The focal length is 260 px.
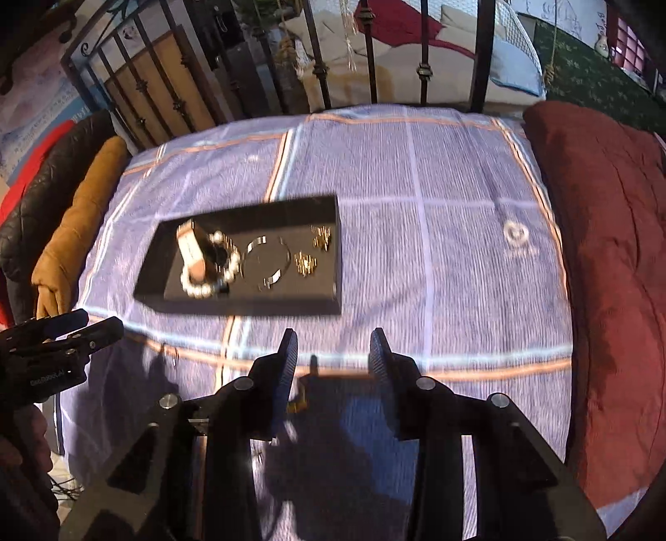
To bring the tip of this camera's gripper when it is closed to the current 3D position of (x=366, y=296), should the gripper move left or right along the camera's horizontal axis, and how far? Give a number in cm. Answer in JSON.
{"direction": "right", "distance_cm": 2.6}

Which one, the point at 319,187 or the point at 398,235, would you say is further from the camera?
the point at 319,187

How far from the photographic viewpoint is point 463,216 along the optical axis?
221 mm

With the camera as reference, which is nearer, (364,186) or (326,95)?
(364,186)

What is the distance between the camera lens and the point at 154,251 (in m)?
0.223

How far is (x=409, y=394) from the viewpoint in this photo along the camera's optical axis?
0.073 meters

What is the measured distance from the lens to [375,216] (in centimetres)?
23.8

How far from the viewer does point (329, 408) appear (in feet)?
0.528

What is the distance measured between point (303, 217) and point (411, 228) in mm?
100

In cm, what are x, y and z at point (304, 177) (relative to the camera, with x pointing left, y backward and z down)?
(3.2, -28.2, -10.6)

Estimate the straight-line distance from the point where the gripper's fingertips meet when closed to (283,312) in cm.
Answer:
7.4

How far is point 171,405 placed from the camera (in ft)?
0.198

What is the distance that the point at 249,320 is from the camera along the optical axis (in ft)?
0.684

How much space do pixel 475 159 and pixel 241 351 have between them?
1.050 ft

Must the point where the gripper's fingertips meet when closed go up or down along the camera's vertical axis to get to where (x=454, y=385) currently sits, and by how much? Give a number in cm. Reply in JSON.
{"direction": "down", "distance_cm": 4.7}

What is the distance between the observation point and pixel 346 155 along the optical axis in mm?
287

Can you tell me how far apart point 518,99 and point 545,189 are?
2.798 ft

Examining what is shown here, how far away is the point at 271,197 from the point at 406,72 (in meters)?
0.870

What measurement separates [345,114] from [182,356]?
35.7 cm

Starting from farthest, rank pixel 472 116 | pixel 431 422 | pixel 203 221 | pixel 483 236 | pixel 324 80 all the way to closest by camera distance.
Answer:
pixel 324 80, pixel 472 116, pixel 203 221, pixel 483 236, pixel 431 422

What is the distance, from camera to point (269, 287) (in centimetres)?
22.1

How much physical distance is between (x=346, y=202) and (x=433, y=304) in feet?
0.435

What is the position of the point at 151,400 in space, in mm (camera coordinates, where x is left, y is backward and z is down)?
(168, -171, 123)

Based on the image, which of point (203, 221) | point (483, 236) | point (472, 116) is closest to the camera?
point (483, 236)

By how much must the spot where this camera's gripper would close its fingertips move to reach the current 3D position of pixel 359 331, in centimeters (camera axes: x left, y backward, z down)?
(-1.9, -5.8, 1.0)

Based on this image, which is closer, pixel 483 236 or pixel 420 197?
pixel 483 236

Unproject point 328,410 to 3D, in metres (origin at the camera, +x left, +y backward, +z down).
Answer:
(0.003, -0.160, 0.099)
